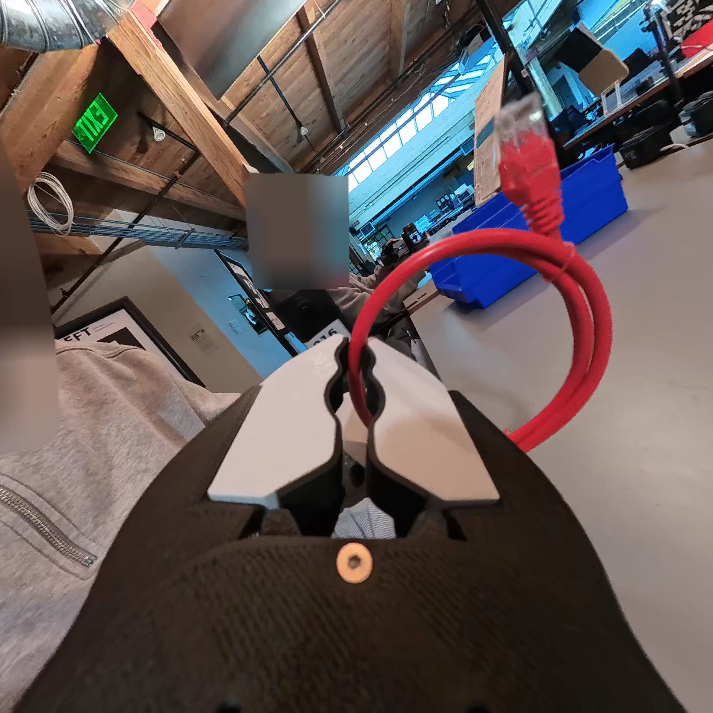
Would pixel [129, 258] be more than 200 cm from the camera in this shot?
yes
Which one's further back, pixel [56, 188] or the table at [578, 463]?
Comparing the table at [578, 463] and pixel [56, 188], the more distant object is pixel [56, 188].
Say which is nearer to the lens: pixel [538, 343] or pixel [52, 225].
From the camera's viewpoint, the closer of pixel [538, 343] and pixel [52, 225] is pixel [538, 343].
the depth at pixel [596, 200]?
From the lens, pixel [596, 200] is about 47.1 cm away.
